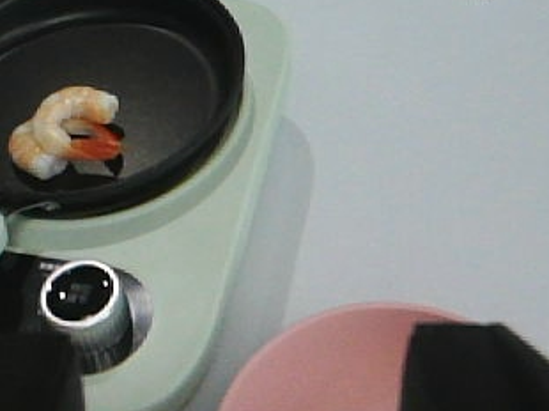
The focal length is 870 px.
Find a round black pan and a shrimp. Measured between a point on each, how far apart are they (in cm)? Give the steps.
Round black pan: pixel (131, 32), depth ≈ 47.7 cm
Shrimp: pixel (66, 131), depth ≈ 41.7 cm
Offset in the image plane ≈ 6.1 cm
Depth offset = 47.7 - 41.7 = 6.0 cm
Straight-line distance = sqrt(offset in the image plane^2 + depth offset^2) = sqrt(6.1^2 + 6.0^2) = 8.6 cm
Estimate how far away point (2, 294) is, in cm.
35.9
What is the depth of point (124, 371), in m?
0.33
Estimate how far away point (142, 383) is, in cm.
33.0
